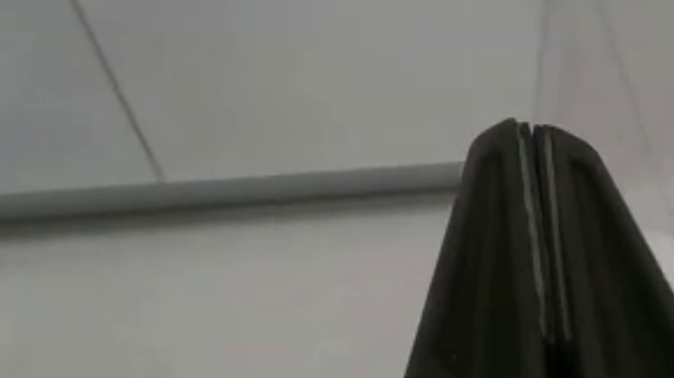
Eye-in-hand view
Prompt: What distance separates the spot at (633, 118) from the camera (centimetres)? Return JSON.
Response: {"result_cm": 91.1}

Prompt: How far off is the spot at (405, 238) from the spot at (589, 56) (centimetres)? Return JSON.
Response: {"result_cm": 38.4}

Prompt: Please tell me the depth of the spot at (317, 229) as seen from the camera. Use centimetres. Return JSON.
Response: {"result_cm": 86.4}

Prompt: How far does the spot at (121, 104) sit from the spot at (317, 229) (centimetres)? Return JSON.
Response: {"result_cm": 24.7}

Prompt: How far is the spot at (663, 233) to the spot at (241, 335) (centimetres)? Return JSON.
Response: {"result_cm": 47.2}

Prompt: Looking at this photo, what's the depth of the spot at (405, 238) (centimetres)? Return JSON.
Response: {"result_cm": 84.0}

